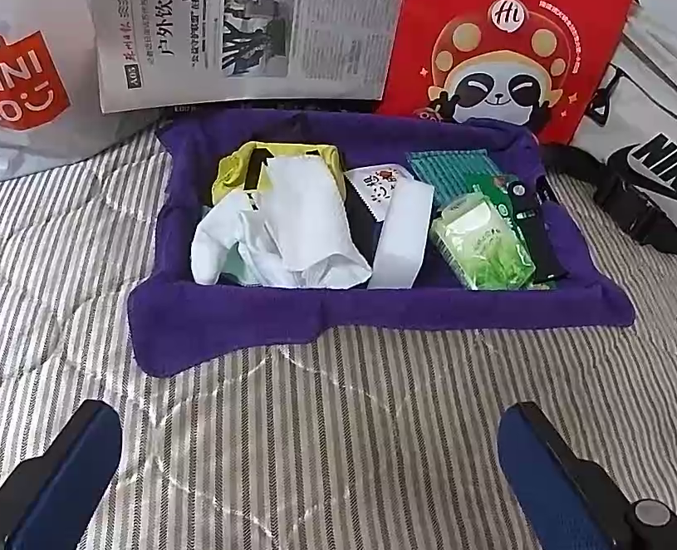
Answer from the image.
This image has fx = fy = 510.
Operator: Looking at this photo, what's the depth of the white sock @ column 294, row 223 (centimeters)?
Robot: approx. 34.8 centimeters
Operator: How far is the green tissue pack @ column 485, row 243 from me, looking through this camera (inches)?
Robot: approx. 14.7 inches
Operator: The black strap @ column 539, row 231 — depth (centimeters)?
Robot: approx. 40.9 centimeters
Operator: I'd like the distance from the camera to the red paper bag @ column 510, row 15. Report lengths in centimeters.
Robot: approx. 40.9 centimeters
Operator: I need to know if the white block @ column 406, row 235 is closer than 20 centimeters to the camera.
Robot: no
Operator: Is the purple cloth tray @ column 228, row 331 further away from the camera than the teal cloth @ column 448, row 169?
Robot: no
